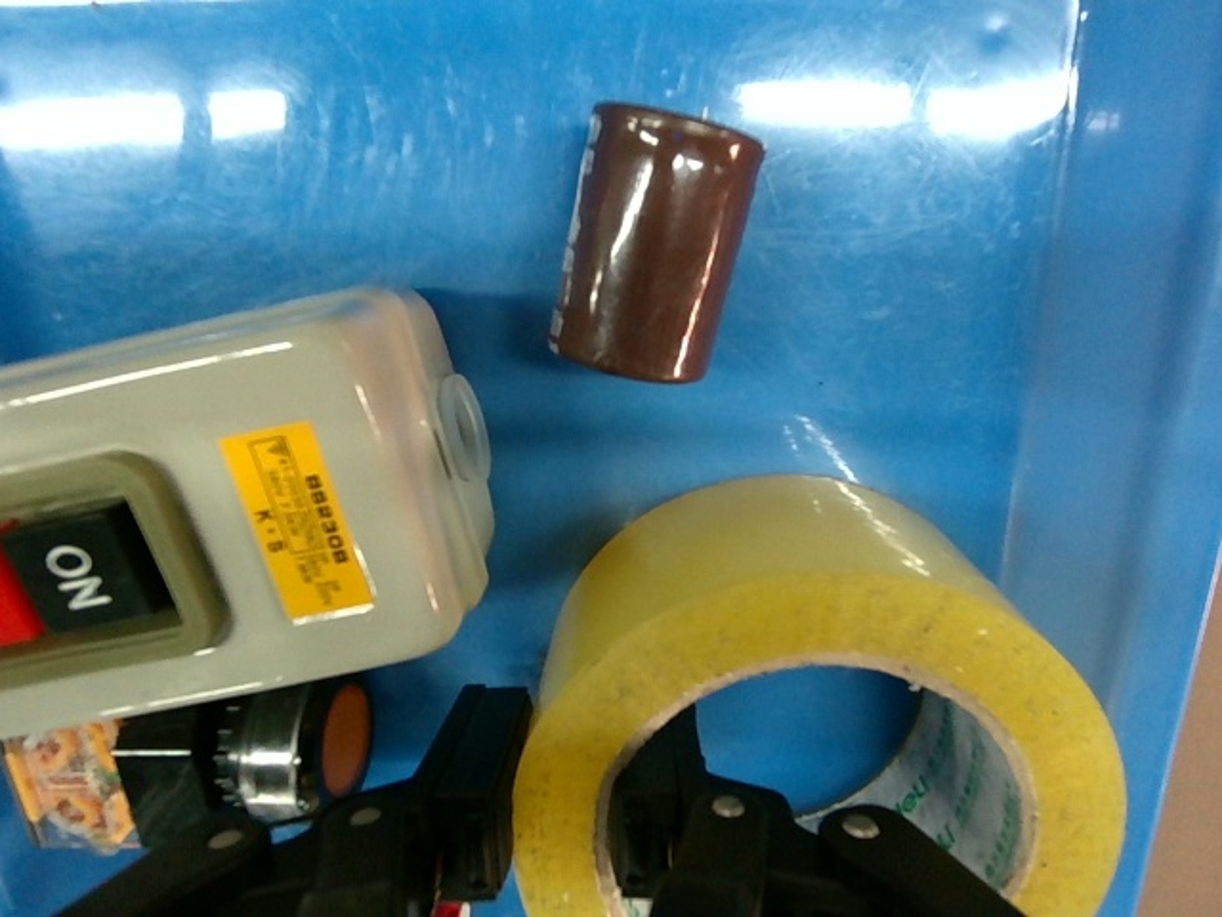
The brown cylinder has a width of 2.8 cm.
Comparing the brown cylinder with the blue tray, the object at greater depth is the blue tray.
Based on the photo, the length of the brown cylinder is estimated at 4.2 cm.
The distance from the camera to the tape is 11.5 cm.
The grey switch box @ (210, 514) lies at a distance from the brown cylinder @ (657, 239) of about 7.9 cm.
